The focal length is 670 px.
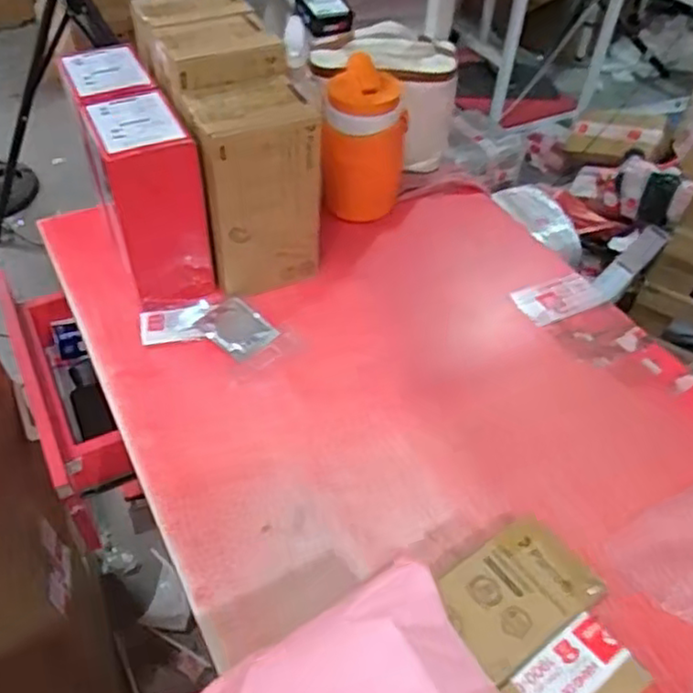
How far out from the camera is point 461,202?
1.175 metres

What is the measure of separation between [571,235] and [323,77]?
1116mm

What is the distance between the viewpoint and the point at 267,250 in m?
0.934

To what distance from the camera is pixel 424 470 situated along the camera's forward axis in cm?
79.0

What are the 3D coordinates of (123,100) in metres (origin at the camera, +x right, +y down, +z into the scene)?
(-0.289, -0.316, 0.881)

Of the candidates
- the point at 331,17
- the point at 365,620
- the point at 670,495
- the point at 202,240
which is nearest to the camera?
the point at 365,620

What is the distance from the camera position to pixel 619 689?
53.6 cm

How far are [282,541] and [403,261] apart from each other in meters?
0.492

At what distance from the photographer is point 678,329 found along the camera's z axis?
176.5 centimetres

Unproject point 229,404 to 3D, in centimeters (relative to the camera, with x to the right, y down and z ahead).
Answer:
(-15.0, 7.5, 84.2)

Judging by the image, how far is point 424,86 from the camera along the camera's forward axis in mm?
1105

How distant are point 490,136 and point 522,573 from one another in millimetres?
2379

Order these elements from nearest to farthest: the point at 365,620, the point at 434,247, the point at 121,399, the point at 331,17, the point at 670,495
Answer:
the point at 365,620 < the point at 670,495 < the point at 121,399 < the point at 434,247 < the point at 331,17

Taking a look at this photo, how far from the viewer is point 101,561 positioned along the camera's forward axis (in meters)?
1.587

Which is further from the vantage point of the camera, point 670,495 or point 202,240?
point 202,240

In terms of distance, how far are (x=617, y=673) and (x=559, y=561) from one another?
0.338 ft

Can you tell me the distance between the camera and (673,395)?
893mm

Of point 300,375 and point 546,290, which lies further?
point 546,290

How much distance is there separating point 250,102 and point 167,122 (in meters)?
0.106

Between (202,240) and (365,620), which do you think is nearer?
(365,620)

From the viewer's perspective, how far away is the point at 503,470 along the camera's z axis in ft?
2.581

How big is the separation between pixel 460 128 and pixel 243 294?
6.258 feet

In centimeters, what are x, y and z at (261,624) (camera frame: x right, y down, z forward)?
(-8.7, 28.5, 66.5)
